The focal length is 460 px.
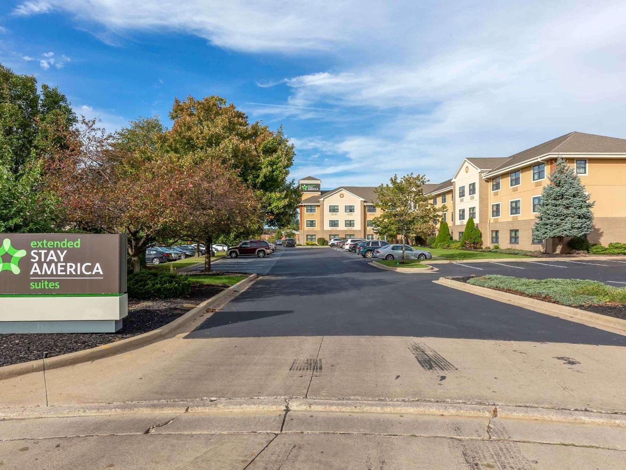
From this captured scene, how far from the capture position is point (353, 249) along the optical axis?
52.5m

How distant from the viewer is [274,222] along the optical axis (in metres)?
25.9

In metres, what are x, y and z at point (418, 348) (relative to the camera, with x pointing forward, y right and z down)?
(7.78, 1.80, 1.92)

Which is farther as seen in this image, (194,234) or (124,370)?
(194,234)

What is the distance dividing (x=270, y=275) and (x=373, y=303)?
12.4 m

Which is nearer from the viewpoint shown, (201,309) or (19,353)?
(19,353)

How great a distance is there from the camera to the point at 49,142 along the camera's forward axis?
21.3 metres

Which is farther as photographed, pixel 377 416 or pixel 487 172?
pixel 487 172

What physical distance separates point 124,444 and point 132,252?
36.4 ft

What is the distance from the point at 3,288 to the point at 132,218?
469 centimetres

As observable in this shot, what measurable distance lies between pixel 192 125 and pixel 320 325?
17.1m

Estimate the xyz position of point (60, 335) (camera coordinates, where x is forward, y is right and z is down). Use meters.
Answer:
(8.17, -4.49, 1.79)

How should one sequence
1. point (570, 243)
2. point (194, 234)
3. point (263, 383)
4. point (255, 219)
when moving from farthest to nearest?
point (570, 243) → point (255, 219) → point (194, 234) → point (263, 383)

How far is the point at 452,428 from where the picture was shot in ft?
15.6

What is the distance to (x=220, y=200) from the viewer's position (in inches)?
636

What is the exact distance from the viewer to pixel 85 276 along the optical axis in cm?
831

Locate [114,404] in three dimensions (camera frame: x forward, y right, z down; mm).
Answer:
(5408, -2345, 1995)

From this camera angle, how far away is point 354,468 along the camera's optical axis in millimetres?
3893

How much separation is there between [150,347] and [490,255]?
3484 centimetres

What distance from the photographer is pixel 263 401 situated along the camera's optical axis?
5.37m

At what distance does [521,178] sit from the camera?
4252 cm

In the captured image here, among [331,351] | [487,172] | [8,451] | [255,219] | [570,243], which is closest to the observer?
[8,451]

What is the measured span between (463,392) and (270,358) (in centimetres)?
297
